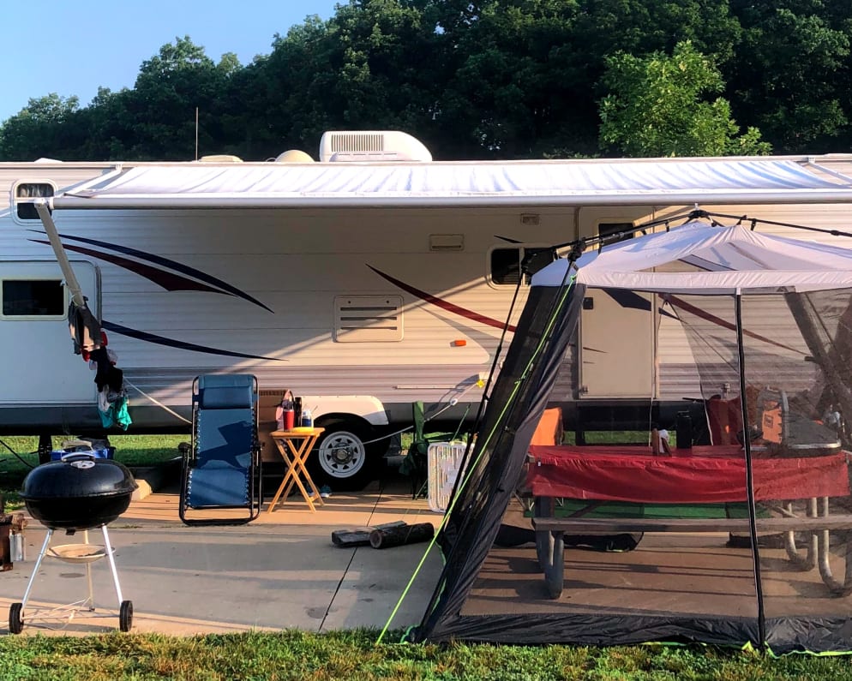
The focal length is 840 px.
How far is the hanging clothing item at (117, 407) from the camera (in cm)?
708.6
